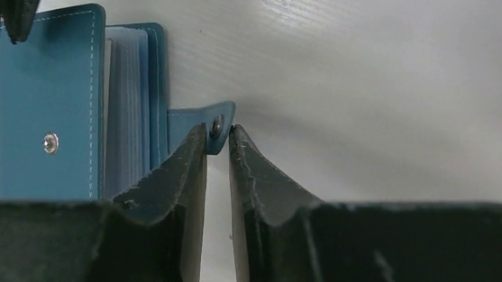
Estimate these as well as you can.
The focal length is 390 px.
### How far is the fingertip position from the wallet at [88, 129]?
Roughly 47 mm.

